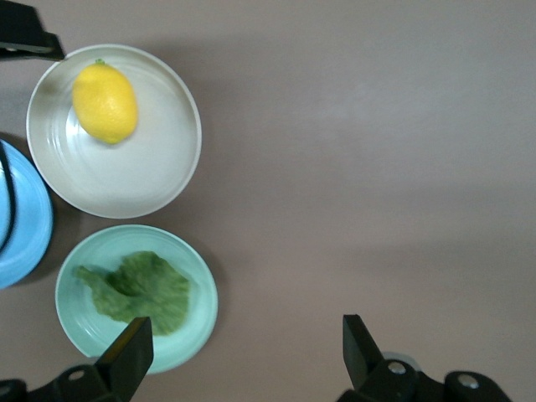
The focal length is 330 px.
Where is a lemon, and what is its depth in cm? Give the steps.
Position in the image: (105, 105)
Edge pixels: (78, 118), (132, 87)
Size in the image = sqrt((132 - 78)^2 + (118 - 87)^2) = 62 px
Actual size ≈ 6.8 cm
Depth = focal length * actual size / size in the image = 330 * 6.8 / 62 = 36.2 cm
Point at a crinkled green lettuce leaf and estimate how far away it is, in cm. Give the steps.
Position in the image: (146, 288)
Edge pixels: (82, 266), (188, 306)
Size in the image = sqrt((188 - 82)^2 + (306 - 266)^2) = 113 px
Actual size ≈ 14.2 cm
Depth = focal length * actual size / size in the image = 330 * 14.2 / 113 = 41.5 cm
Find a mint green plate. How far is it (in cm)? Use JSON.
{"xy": [90, 330], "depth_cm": 41.8}
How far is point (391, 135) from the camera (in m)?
0.41
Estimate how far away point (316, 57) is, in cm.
39.6
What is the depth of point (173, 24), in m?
0.38
